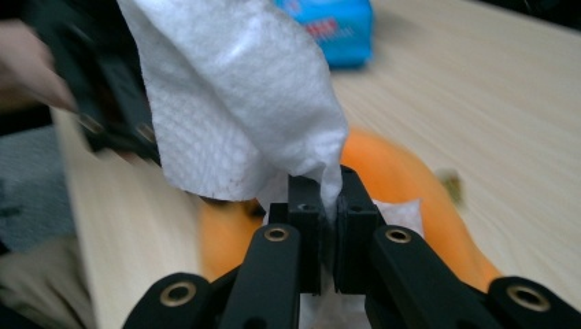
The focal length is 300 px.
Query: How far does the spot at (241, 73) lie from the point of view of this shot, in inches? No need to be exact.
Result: 3 inches
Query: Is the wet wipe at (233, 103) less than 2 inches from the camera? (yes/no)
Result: No
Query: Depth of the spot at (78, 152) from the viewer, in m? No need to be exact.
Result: 0.29 meters
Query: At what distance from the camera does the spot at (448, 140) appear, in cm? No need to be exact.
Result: 27 centimeters
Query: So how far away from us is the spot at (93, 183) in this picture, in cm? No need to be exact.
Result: 26 centimeters
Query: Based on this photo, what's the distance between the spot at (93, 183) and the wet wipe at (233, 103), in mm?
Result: 245 millimeters
